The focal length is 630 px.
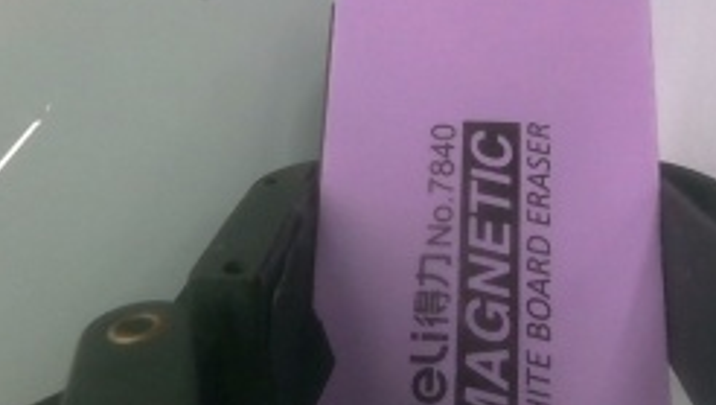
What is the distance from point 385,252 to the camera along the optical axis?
0.086 meters

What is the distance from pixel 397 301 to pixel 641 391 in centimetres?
3.3

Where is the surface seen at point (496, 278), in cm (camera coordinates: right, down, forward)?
(1.8, 1.0, 8.3)

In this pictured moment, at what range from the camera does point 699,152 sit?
12.83 inches

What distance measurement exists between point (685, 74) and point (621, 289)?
13.20 inches

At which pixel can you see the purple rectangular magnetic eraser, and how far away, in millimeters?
[487,243], 84 millimeters

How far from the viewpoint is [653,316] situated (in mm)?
80

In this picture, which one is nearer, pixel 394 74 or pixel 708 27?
pixel 394 74

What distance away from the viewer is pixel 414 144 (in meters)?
0.087

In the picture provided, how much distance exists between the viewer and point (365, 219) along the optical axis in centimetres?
8.7

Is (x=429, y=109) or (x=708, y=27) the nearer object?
(x=429, y=109)

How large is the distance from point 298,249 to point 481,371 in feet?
0.091

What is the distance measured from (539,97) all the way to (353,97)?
2.6 cm

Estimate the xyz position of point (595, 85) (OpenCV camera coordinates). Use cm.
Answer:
(3.3, -1.6, 8.5)

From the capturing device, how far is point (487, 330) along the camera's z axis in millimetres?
81

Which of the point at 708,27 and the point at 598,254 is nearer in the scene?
the point at 598,254

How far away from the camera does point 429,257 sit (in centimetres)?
8.5

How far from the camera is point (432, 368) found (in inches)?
3.18
